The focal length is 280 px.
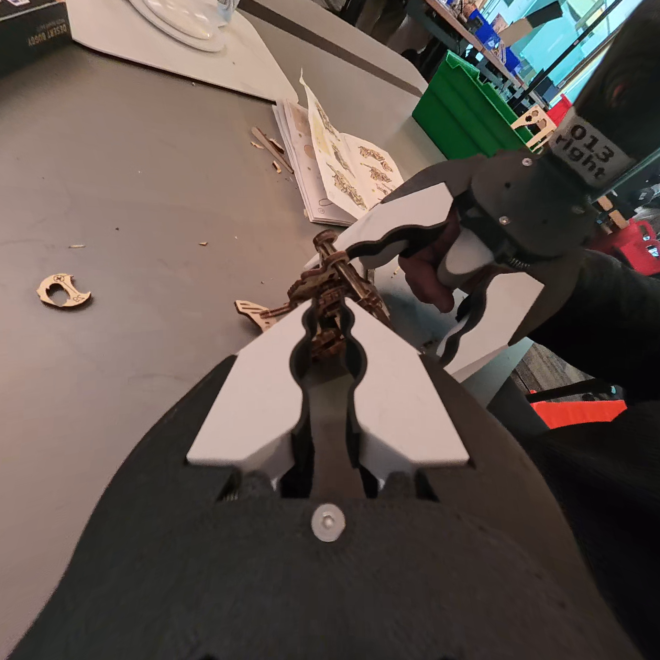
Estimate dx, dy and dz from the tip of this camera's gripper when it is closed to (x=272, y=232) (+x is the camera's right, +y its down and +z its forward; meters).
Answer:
(-0.046, -0.062, 0.069)

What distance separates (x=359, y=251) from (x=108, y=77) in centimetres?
22.8

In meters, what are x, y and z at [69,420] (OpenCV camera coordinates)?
(-0.108, 0.037, 0.114)

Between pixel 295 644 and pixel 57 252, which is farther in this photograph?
pixel 57 252

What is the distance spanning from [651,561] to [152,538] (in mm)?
223

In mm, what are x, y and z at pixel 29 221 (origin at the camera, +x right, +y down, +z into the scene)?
(-149, -54, 138)

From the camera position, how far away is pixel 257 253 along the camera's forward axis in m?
0.204

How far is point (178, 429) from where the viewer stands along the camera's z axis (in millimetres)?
70

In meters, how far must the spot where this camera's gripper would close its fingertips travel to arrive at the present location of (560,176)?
0.154

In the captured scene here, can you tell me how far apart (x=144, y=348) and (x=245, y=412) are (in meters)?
0.097

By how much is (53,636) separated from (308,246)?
22.7 centimetres

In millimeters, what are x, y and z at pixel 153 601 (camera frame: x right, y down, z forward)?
(-26, 40, 41)

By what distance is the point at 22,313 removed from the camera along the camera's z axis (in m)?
0.122

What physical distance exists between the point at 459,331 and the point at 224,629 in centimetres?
15.4

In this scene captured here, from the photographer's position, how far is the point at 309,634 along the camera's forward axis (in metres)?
0.038

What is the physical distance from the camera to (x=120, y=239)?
6.17 inches

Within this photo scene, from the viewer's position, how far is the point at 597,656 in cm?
3.7

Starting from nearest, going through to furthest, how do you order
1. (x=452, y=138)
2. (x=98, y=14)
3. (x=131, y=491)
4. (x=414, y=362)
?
1. (x=131, y=491)
2. (x=414, y=362)
3. (x=98, y=14)
4. (x=452, y=138)

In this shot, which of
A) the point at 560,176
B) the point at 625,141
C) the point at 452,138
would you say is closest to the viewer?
the point at 625,141

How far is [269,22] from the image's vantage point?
1.297 feet

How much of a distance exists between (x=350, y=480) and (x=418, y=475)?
0.119 metres

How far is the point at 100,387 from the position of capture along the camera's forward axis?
0.124 metres

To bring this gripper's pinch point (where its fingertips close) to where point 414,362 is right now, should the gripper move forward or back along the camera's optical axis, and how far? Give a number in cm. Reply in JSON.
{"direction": "back", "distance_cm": 6.0}

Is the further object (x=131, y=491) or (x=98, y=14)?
(x=98, y=14)

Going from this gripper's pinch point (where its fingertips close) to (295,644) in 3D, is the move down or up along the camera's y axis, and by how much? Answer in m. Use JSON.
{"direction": "down", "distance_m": 0.058}

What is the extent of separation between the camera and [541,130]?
600 millimetres

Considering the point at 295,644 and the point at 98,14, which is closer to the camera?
the point at 295,644
